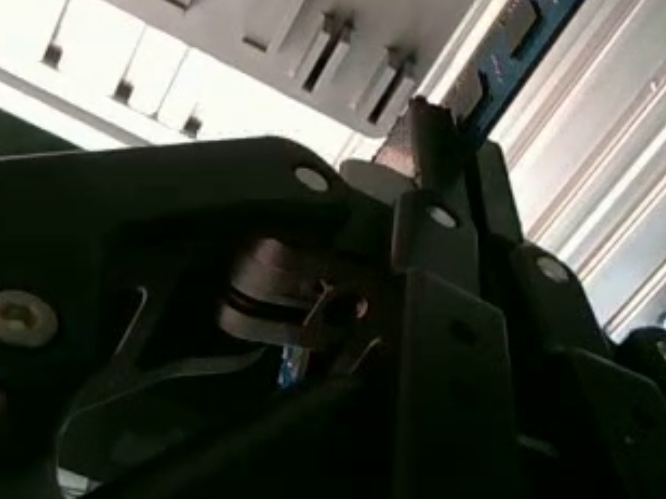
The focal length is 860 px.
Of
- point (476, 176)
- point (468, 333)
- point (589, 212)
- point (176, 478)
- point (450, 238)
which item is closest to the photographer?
point (176, 478)

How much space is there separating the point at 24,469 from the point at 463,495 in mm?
39

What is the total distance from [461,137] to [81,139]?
0.360m

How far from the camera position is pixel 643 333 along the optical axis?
0.126 meters

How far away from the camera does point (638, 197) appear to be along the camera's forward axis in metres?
0.468

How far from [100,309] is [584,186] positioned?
41.8 centimetres

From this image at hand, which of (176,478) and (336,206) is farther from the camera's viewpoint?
(336,206)

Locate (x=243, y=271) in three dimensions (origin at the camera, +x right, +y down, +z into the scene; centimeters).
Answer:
(-1.2, 0.3, 11.3)

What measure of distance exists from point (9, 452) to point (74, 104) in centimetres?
41.7

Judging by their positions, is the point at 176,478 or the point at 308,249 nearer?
the point at 176,478

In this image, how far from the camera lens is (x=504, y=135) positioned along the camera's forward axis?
0.453 meters

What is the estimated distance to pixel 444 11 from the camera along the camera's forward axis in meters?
0.414

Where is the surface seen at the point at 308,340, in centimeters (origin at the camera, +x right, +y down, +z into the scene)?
(-0.3, 1.2, 11.5)

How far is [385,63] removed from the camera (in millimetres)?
417

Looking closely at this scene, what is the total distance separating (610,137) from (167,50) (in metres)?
0.237

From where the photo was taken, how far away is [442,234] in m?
0.121

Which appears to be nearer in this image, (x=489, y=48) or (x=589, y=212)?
(x=489, y=48)

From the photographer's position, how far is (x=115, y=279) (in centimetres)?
9.6

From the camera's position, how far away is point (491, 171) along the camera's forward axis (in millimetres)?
150

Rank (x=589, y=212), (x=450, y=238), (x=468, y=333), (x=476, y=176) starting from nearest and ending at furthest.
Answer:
(x=468, y=333) < (x=450, y=238) < (x=476, y=176) < (x=589, y=212)

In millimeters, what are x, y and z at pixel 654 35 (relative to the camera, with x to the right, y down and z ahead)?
(161, -107, 416)

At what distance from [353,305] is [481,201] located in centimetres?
3.8

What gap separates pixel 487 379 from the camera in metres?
0.091
